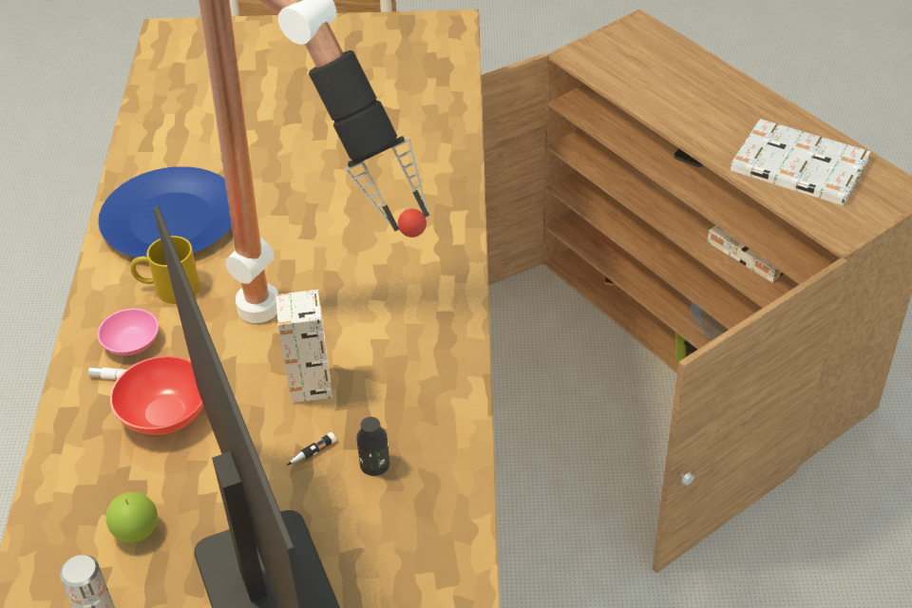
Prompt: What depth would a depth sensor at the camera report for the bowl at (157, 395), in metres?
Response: 2.27

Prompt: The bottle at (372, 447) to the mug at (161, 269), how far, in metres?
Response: 0.55

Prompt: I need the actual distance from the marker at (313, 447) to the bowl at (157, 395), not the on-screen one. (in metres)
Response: 0.30

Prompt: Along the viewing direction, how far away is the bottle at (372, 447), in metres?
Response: 2.09

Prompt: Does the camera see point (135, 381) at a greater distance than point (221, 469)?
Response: Yes

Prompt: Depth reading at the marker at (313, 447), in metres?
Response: 2.16

